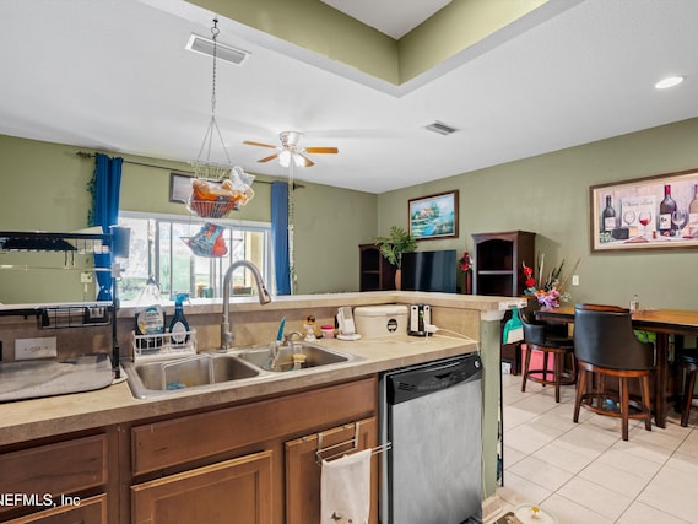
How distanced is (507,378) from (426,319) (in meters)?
2.86

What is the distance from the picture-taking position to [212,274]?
17.0ft

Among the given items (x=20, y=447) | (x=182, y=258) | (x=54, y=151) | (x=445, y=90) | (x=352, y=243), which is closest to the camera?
(x=20, y=447)

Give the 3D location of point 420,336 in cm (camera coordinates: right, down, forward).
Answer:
(39, 41, 205)

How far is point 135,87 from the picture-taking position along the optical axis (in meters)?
2.83

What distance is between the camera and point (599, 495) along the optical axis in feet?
7.02

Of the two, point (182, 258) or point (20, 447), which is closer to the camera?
point (20, 447)

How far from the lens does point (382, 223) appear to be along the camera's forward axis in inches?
268

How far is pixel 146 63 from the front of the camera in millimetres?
2499

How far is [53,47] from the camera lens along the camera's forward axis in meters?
2.29

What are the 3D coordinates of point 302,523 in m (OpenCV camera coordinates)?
(-0.17, 0.92, 1.32)

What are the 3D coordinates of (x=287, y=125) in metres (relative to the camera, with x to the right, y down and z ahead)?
(-0.60, -1.32, 3.61)

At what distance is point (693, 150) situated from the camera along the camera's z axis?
139 inches

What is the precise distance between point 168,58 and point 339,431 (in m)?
2.53

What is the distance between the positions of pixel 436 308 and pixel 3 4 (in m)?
2.86

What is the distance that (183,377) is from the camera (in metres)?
1.51

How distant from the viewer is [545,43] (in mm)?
2306

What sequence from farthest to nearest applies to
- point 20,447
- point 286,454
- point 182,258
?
point 182,258
point 286,454
point 20,447

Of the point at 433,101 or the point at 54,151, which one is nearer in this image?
the point at 433,101

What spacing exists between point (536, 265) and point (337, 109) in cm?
308

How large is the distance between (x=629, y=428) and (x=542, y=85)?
8.95ft

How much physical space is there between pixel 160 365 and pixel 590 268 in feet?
14.3

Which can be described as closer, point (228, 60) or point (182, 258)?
point (228, 60)
